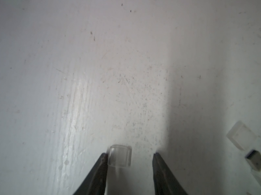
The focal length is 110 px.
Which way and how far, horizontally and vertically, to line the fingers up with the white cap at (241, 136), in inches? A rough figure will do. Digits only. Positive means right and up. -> [4, 0]
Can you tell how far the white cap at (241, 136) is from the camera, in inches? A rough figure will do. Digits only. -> 4
